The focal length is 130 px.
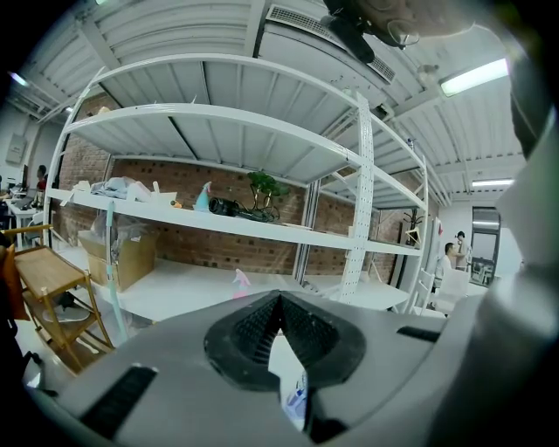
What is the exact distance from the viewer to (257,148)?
2.269 feet

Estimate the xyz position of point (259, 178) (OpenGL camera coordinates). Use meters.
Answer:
(-0.107, 0.277, -0.738)

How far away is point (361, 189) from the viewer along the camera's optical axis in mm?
574

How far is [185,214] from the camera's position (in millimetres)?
385

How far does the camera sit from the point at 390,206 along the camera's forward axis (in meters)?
1.20

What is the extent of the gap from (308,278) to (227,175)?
1177 millimetres

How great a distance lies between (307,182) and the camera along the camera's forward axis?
109.4 centimetres

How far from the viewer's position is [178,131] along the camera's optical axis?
1.675 ft

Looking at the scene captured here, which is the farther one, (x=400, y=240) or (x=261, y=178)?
(x=400, y=240)

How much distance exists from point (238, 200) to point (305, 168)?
0.59 meters

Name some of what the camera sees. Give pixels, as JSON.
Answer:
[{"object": "ceiling tube", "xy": [476, 77]}]

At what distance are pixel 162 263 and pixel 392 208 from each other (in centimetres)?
224.4

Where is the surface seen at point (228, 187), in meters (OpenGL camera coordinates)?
(-0.415, 0.324, -1.039)

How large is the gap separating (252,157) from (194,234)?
2.501ft

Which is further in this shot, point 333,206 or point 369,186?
point 333,206

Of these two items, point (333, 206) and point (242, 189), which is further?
point (333, 206)

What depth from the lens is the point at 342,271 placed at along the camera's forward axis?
55.39 inches

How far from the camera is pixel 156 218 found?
0.36 m
